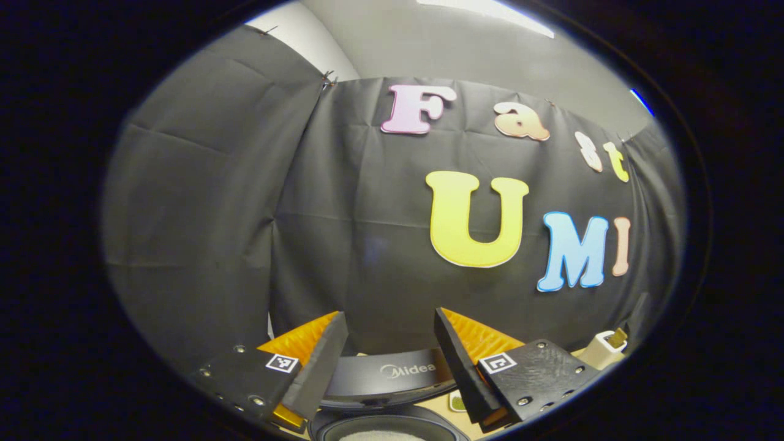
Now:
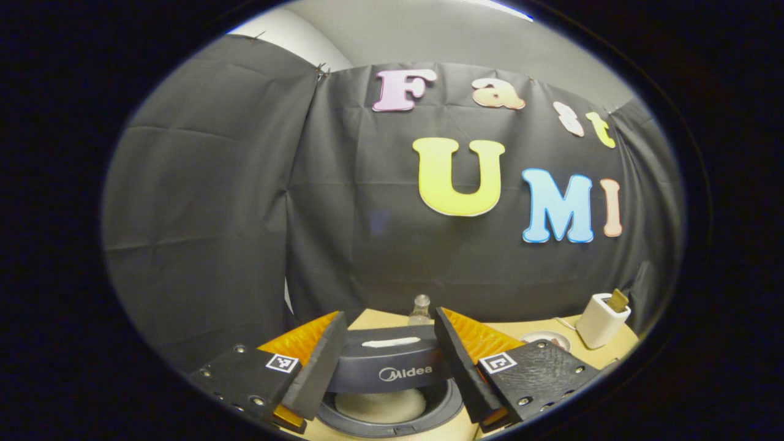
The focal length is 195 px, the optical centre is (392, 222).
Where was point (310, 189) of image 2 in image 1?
[300, 220]
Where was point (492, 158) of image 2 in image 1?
[515, 200]
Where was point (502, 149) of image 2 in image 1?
[526, 190]
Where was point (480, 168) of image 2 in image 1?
[501, 211]
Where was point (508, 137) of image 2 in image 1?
[531, 174]
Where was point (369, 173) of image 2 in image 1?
[372, 208]
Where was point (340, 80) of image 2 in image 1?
[346, 92]
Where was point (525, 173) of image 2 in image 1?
[547, 216]
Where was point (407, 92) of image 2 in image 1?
[422, 112]
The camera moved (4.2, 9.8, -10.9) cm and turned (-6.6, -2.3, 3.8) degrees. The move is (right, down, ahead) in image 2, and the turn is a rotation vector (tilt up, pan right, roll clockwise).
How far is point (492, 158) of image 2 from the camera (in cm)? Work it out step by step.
Match in image 1: (515, 200)
Lens distortion: too large to triangulate
Estimated depth ≈ 63.3 cm
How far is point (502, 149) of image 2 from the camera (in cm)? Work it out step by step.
Match in image 1: (526, 190)
Lens distortion: too large to triangulate
Estimated depth ≈ 62.5 cm
